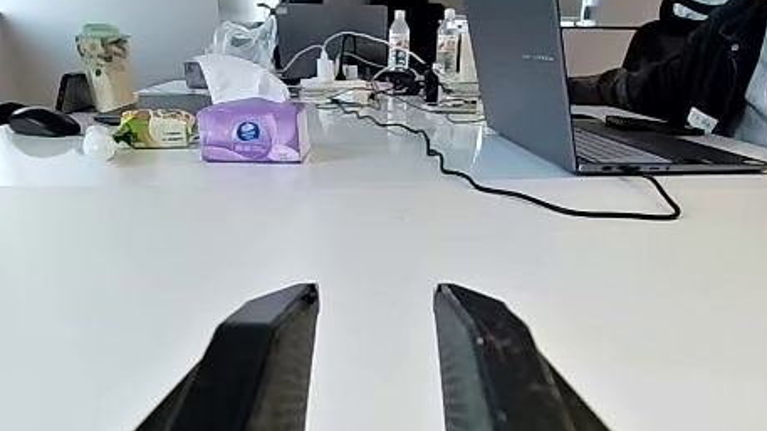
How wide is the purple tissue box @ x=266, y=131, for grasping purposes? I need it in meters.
0.071m
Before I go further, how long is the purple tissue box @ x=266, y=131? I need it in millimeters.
126mm
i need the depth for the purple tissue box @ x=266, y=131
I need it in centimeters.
60.7cm
